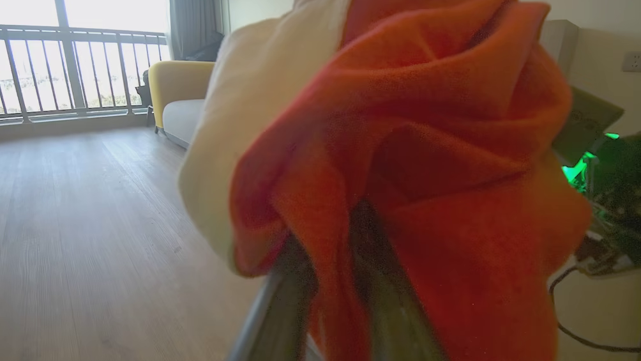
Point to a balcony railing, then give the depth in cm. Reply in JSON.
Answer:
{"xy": [15, 69], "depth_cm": 262.7}

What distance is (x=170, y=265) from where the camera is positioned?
3.561 ft

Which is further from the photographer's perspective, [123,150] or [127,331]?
[123,150]

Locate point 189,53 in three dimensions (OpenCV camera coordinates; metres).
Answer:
(-1.310, -1.273, 3.190)

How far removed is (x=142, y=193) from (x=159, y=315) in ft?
3.04

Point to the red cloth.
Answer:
(424, 138)

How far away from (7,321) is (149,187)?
3.028 ft

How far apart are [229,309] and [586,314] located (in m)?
0.81

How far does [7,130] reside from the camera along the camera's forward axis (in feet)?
8.50

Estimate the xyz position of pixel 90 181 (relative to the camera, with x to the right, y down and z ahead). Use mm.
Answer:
(-1245, 2, 1775)

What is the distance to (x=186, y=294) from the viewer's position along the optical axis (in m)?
0.95

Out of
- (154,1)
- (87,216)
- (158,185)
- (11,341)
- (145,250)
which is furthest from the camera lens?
(154,1)

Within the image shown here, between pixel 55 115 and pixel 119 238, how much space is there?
2.37 metres

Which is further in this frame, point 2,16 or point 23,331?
point 2,16

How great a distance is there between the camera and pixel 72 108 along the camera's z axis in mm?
2932

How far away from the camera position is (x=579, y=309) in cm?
38.2

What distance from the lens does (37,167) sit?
1992mm

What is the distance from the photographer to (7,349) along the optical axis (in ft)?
2.51

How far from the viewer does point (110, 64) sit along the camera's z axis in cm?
300.0
